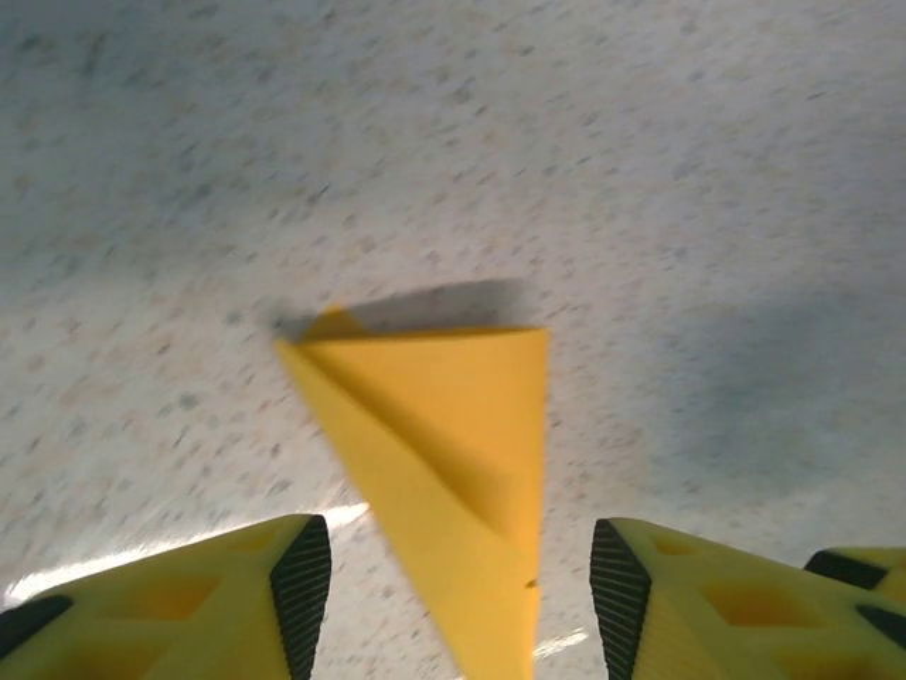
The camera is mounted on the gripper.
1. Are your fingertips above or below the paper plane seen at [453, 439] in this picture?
below
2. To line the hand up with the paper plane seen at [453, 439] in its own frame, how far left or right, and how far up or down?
left: 0.2 cm / down: 3.7 cm
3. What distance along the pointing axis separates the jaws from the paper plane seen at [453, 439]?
7.6 cm
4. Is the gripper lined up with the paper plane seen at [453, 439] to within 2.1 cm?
no
